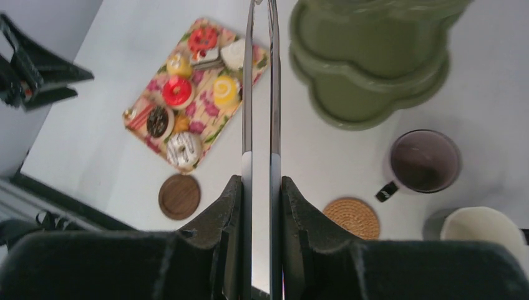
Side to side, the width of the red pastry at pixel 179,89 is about 6.6 cm.
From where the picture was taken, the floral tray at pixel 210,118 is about 54.7 cm away.
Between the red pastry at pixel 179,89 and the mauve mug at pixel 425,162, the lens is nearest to the mauve mug.
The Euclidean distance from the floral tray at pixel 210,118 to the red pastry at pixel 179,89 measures 8.9 cm.
